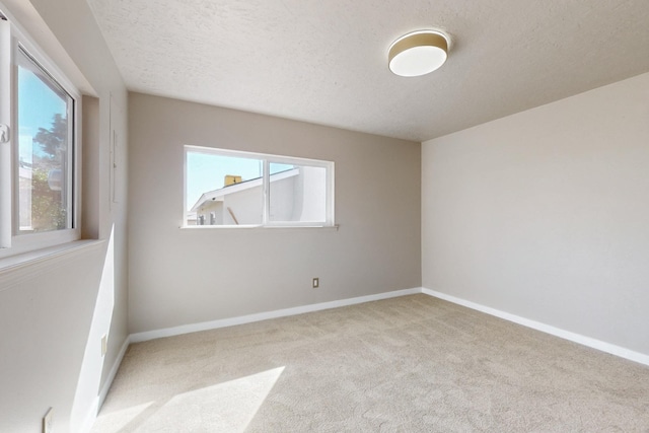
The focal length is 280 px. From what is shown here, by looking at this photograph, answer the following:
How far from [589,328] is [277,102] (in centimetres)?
364

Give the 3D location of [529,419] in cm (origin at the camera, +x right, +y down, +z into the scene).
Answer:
(119, 117, 161)

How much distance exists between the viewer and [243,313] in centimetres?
307

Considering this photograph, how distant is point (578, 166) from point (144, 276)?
13.9 ft

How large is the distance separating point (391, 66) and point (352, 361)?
2.29 meters

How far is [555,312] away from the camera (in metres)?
2.78

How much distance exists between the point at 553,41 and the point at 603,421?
7.72 ft

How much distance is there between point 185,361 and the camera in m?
2.26

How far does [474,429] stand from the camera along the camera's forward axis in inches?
60.5

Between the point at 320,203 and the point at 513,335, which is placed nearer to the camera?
the point at 513,335

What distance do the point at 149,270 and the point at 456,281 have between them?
3659 millimetres

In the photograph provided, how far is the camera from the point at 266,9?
62.6 inches

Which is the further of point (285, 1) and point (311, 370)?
point (311, 370)

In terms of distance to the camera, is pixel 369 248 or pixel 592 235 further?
pixel 369 248

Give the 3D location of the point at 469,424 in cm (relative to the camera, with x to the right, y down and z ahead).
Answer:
(81, 117, 157)

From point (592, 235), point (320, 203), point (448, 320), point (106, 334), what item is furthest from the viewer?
point (320, 203)

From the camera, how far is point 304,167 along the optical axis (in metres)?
3.60

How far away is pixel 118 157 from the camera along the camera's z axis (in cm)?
212

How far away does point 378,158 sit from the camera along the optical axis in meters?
3.95

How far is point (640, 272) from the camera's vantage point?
229 cm

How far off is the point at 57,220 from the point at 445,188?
13.2ft

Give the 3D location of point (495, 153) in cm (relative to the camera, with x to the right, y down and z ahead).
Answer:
(204, -75, 333)

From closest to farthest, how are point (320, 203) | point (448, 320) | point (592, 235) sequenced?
point (592, 235)
point (448, 320)
point (320, 203)
